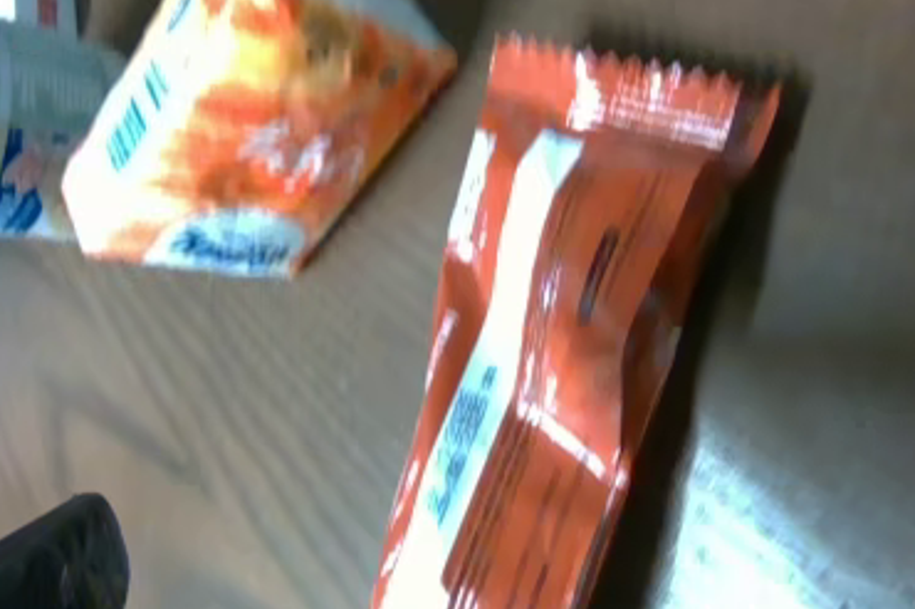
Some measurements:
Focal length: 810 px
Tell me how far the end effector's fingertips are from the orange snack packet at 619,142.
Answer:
Roughly 6.7 cm
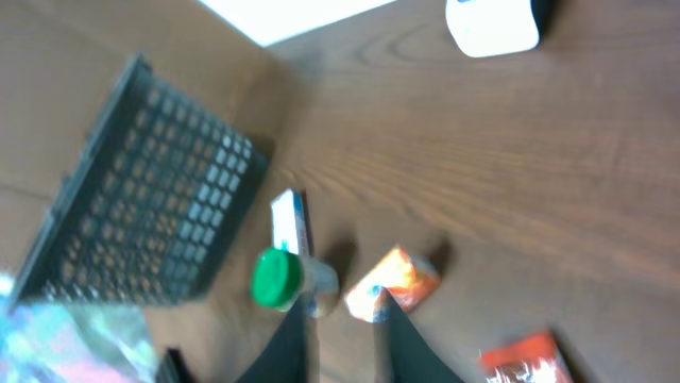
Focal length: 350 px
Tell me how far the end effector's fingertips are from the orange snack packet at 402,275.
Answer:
Roughly 22.2 cm
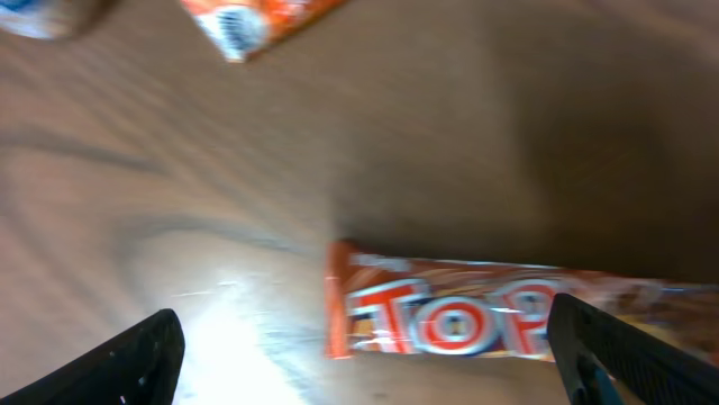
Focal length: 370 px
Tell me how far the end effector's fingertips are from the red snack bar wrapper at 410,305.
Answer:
Roughly 6.3 cm
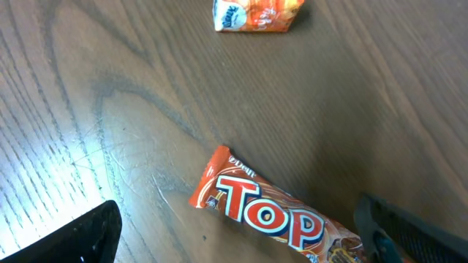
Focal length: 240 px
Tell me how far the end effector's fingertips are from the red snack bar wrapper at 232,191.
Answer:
Roughly 8.6 cm
